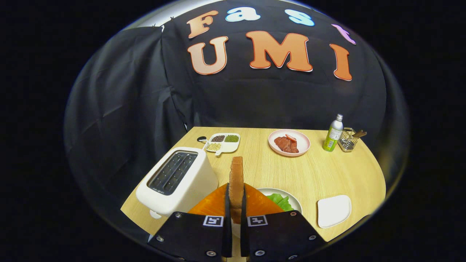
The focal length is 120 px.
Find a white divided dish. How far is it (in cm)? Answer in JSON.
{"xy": [228, 146], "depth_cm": 52.7}
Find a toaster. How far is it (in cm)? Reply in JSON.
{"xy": [180, 180], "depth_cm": 19.4}
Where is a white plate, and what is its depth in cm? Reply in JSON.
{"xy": [303, 143], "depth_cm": 50.7}
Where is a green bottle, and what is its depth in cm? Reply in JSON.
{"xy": [335, 130], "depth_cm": 36.8}
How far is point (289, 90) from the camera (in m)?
0.611
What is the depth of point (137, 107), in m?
0.640
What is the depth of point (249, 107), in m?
0.773
